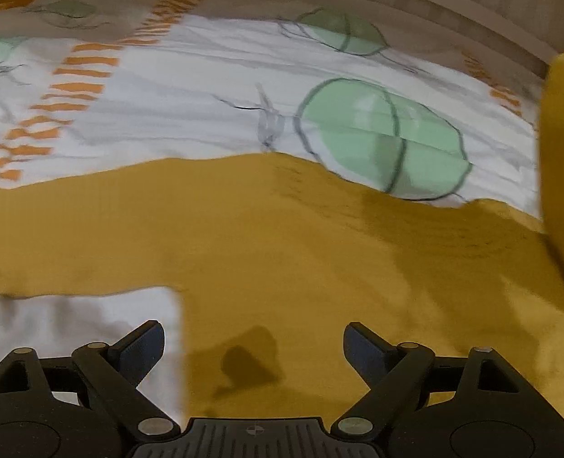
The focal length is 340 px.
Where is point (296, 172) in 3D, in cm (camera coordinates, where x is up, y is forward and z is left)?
(5.2, 30.9, -1.3)

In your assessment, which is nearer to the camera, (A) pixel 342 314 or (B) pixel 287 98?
(A) pixel 342 314

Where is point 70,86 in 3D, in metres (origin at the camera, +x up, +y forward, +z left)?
(0.200, 0.363, 0.281)

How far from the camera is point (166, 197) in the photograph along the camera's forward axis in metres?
0.254

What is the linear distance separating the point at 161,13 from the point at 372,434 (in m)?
0.842

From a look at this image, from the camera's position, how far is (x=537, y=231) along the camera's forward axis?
309mm

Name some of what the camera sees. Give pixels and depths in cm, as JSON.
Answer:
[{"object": "small mustard-yellow knit sweater", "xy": [304, 255], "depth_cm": 23.7}, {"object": "patterned sheet", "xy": [177, 97], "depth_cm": 38.0}]

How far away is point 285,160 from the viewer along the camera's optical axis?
318 mm

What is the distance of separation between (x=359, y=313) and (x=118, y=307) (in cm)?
15.4

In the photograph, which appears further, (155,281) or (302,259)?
(302,259)

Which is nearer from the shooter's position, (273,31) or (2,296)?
(2,296)

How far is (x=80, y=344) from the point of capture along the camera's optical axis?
163mm

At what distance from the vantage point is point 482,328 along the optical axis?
8.58 inches

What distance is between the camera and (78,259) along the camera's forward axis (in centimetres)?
20.0

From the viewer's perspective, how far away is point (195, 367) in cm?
17.1

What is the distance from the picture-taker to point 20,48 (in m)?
0.361

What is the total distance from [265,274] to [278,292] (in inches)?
0.61

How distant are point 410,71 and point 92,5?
69.0 centimetres
